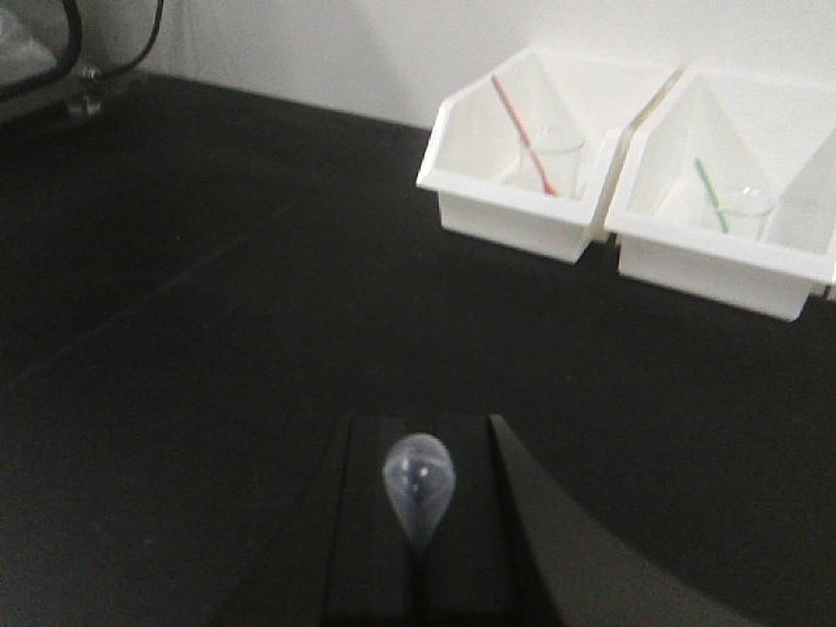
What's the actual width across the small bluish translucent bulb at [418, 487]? Approx. 1.1 cm
